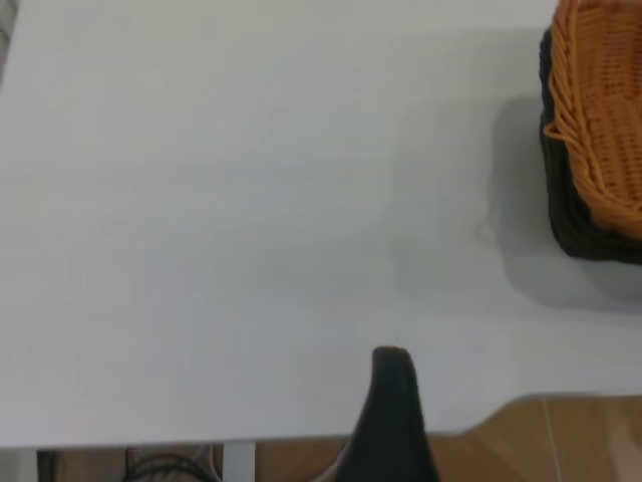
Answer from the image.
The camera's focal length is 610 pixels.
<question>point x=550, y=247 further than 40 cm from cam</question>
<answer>yes</answer>
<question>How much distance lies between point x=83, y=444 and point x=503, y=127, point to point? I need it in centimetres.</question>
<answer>My estimate is 43.5 cm.</answer>
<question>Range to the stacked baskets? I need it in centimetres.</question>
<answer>The camera is 49.5 cm from the stacked baskets.</answer>
